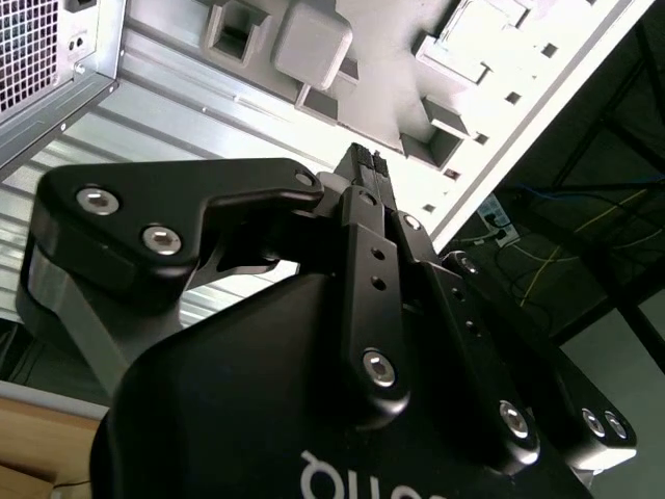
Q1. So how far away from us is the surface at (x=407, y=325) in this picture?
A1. The depth is 0.098 metres.

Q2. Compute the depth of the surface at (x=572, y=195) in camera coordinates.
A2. 1.334 metres.

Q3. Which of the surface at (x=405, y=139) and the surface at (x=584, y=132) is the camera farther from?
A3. That would be the surface at (x=584, y=132).

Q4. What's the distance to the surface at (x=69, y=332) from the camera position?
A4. The camera is 0.079 metres from the surface at (x=69, y=332).

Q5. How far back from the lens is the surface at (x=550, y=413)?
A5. Somewhere near 0.096 metres.

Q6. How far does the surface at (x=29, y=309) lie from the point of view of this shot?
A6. It's 0.086 metres away.

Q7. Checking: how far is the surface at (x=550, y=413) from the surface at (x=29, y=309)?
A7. It's about 0.118 metres.

